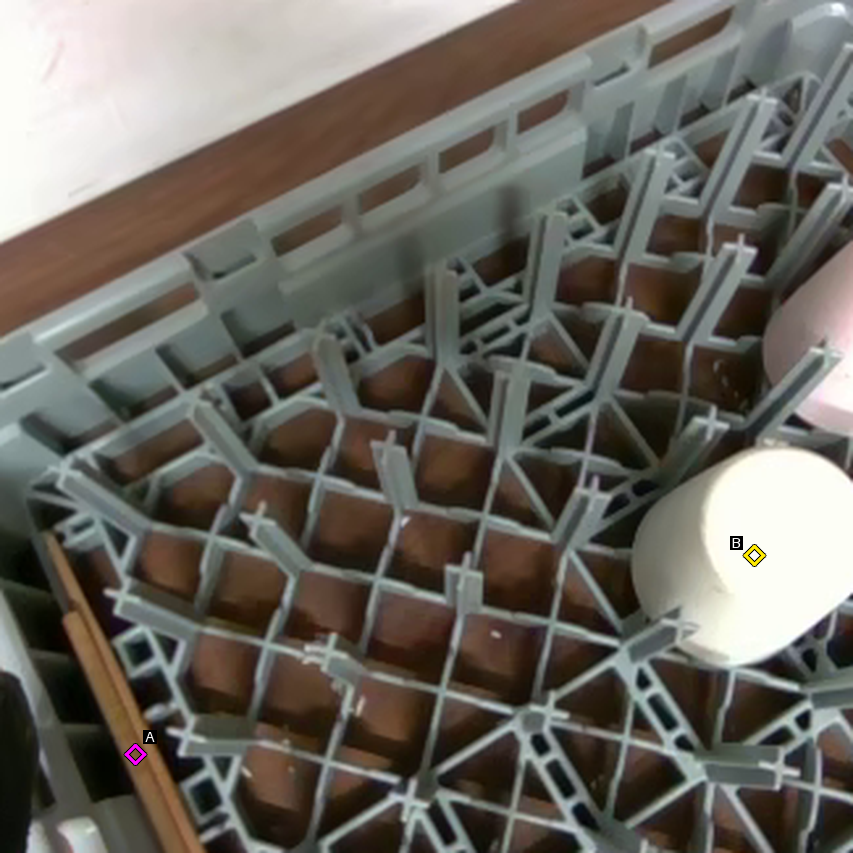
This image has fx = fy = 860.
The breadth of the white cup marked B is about 8 centimetres.
